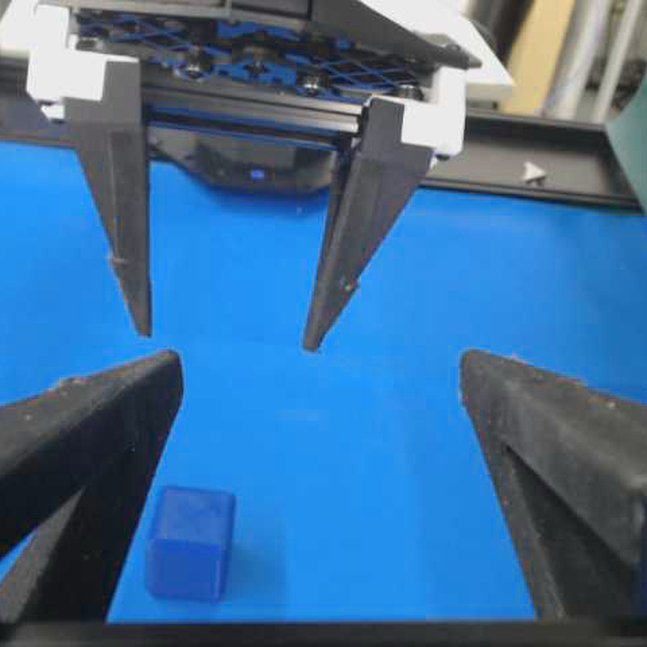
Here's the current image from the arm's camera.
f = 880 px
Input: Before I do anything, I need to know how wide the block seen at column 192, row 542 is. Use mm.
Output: About 36mm.
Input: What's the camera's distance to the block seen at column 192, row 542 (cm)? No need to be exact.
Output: About 40cm.
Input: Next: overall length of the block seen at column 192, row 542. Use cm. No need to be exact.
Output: About 6cm.
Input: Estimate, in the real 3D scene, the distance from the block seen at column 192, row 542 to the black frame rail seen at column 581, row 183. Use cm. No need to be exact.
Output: About 60cm.
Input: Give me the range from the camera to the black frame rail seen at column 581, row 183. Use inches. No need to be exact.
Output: About 34in.
